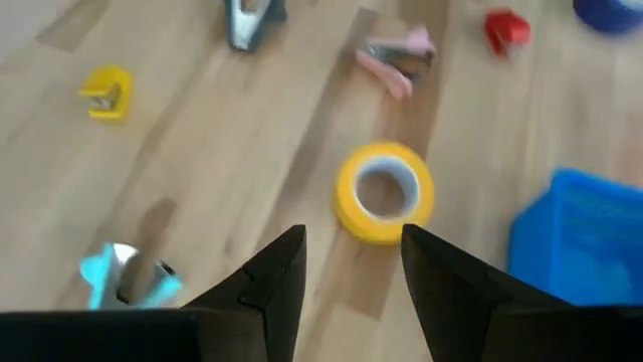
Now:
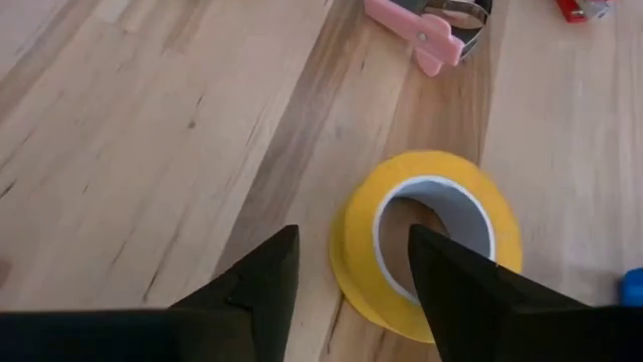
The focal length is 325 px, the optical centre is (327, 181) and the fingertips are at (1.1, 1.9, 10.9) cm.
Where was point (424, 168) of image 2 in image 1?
[384, 152]
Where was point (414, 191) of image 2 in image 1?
[382, 166]
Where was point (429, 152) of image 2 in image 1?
[388, 143]
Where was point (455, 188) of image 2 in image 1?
[402, 164]
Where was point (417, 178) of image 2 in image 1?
[380, 157]
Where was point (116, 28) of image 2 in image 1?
[215, 83]
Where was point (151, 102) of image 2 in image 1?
[235, 123]
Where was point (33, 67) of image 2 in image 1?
[175, 108]
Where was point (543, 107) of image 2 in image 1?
[473, 116]
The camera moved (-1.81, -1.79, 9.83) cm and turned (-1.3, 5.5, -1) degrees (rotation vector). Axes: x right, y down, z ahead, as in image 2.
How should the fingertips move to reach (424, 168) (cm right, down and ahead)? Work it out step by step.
In image 1: (384, 152)
Lens distortion: small
Without the rotation = (384, 152) rotated by (1.3, -5.5, 1) degrees = (353, 146)
Shift in x = 353 - 424 = -71 px
Pixels from centre = 353 - 327 = 26 px
Depth = (focal length * move right - pixels from centre * move ahead) / shift = (325 * (-1.81) - 26 * 9.83) / (-71) = (-588.25 - 255.58) / (-71) = -843.83 / (-71) = 11.9 cm
Right of the camera = (x - centre x) * depth / focal length = (424 - 327) * 11.9 / 325 = 3.6 cm
Down from the camera = (y - centre y) * depth / focal length = (168 - 181) * 11.9 / 325 = -0.5 cm
Offset = (right, down, depth) - fingertips = (3.6, -0.5, 11.9) - (1.1, 1.9, 10.9) = (2.5, -2.4, 1.0) cm
Is that point where the fingertips would close? no
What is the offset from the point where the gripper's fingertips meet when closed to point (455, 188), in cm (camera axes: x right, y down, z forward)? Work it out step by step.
In image 1: (402, 164)
Lens distortion: small
Without the rotation = (402, 164) rotated by (1.3, -5.5, 1) degrees = (370, 158)
Shift in x = 370 - 455 = -85 px
Pixels from centre = 370 - 327 = 43 px
Depth = (focal length * move right - pixels from centre * move ahead) / shift = (325 * (-1.81) - 43 * 9.83) / (-85) = (-588.25 - 422.69) / (-85) = -1010.94 / (-85) = 11.9 cm
Right of the camera = (x - centre x) * depth / focal length = (455 - 327) * 11.9 / 325 = 4.7 cm
Down from the camera = (y - centre y) * depth / focal length = (188 - 181) * 11.9 / 325 = 0.3 cm
Offset = (right, down, depth) - fingertips = (4.7, 0.3, 11.9) - (1.1, 1.9, 10.9) = (3.6, -1.6, 1.0) cm
Is that point where the fingertips would close? maybe
